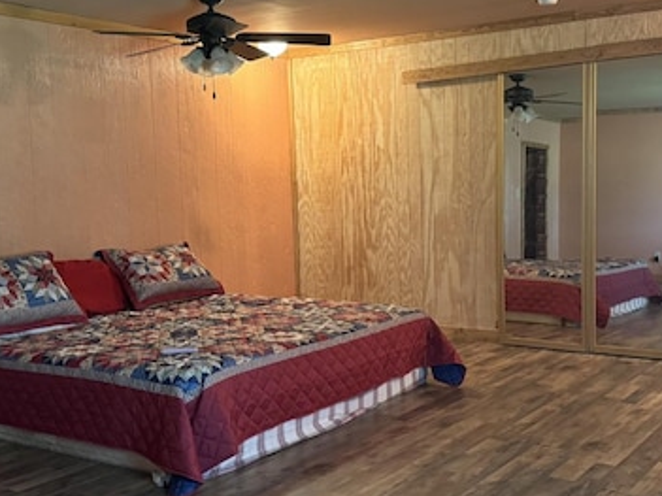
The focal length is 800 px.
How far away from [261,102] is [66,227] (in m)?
2.27

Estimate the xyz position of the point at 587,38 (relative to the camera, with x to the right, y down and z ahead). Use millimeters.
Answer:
(1802, -1476, 5706)

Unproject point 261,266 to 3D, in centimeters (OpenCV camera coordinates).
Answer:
(-61, 16, 688)

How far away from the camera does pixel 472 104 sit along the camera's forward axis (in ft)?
20.5

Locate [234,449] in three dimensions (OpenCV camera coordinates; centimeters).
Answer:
(-41, 85, 336)

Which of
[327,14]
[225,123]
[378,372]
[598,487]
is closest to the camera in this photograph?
[598,487]

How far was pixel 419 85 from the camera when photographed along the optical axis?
647cm

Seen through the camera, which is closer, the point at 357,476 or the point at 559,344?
the point at 357,476

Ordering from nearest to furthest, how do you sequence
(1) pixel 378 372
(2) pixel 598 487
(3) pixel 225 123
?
(2) pixel 598 487 → (1) pixel 378 372 → (3) pixel 225 123

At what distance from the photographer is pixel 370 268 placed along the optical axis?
6.89 metres

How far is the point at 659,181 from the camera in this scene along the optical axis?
5.55m

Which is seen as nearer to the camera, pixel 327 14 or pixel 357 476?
pixel 357 476

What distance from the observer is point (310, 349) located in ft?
13.1

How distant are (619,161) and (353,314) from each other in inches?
90.9

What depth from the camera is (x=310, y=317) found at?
15.0 ft

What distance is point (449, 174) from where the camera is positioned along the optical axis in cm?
641

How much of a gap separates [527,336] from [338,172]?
2110 millimetres

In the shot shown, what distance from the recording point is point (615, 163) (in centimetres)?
564

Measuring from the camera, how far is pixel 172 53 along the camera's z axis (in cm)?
596

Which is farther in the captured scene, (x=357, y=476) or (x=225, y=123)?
(x=225, y=123)

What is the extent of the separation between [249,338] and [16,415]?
1.20 metres

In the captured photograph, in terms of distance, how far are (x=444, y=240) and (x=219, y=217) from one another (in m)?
1.82

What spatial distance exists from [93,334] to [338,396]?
134cm
